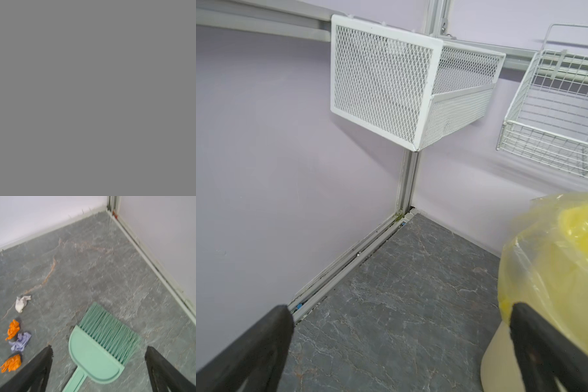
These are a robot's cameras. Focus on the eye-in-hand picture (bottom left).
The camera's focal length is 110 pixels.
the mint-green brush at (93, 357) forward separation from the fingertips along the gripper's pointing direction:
0.077 meters.
